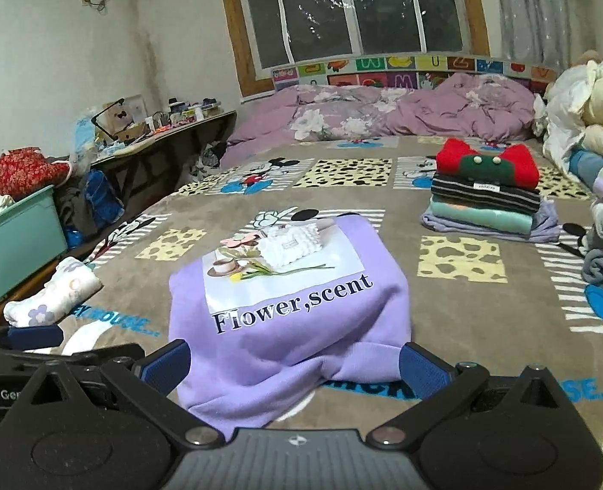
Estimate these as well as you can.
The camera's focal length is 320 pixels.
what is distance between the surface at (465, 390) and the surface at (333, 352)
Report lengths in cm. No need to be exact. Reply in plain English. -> Between the surface at (465, 390) and the surface at (333, 352), the distance is 24 centimetres.
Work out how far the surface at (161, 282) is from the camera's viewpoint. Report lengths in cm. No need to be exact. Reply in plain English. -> The depth of the surface at (161, 282) is 56 centimetres.
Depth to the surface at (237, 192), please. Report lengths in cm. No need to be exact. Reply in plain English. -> The surface at (237, 192) lies at roughly 98 centimetres from the camera.
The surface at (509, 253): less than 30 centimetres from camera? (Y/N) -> N
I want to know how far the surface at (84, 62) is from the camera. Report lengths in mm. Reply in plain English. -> In camera coordinates, the surface at (84, 62) has a depth of 1457 millimetres.
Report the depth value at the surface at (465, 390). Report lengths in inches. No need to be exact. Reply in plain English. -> Looking through the camera, the surface at (465, 390) is about 3 inches away.
